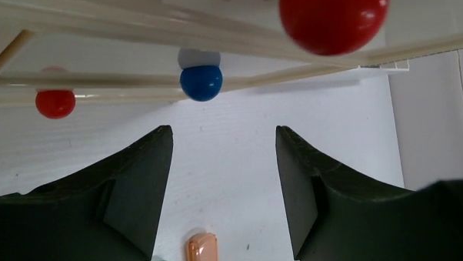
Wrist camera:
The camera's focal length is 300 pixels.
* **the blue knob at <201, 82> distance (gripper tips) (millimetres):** 31
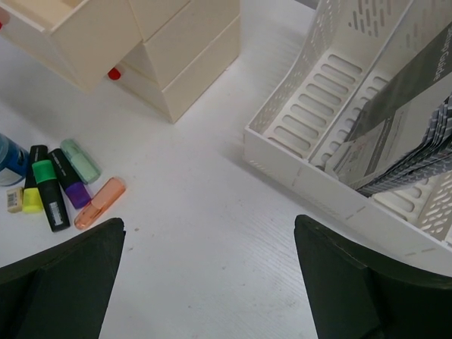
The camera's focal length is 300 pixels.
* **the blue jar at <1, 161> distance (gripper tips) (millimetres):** 382
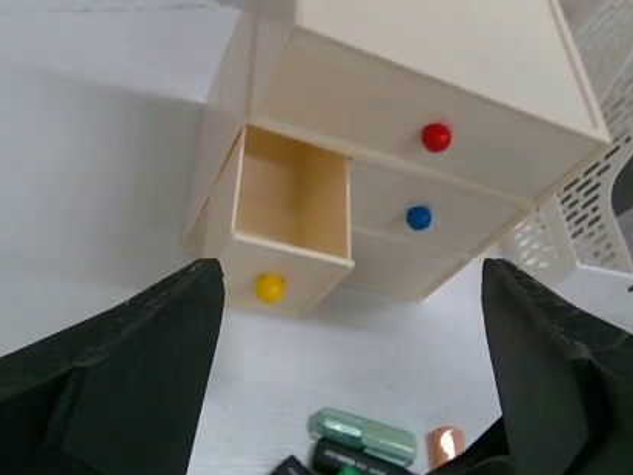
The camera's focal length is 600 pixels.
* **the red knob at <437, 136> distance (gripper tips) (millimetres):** 238
